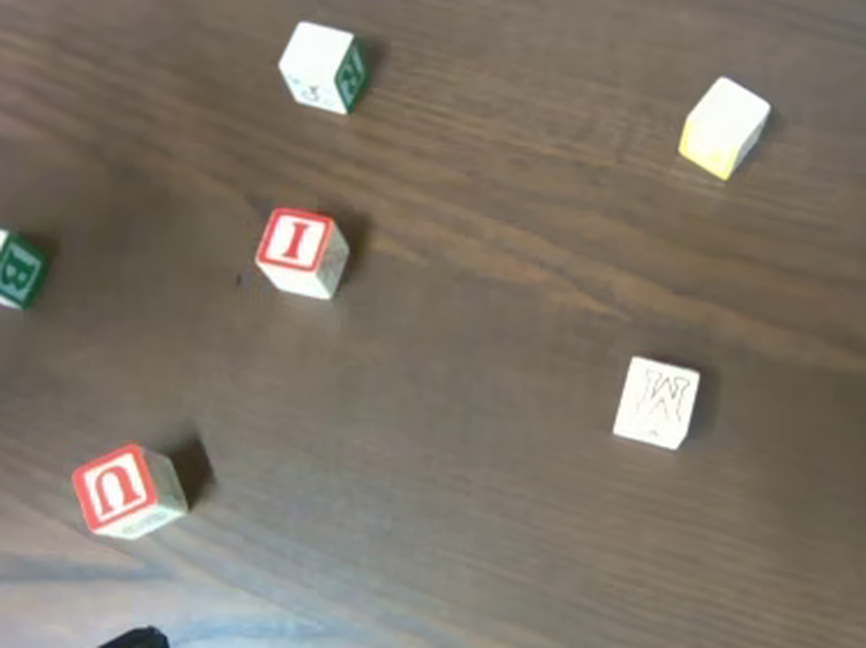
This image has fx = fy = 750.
width of the pale block at x=661, y=389 in scene: 30 millimeters
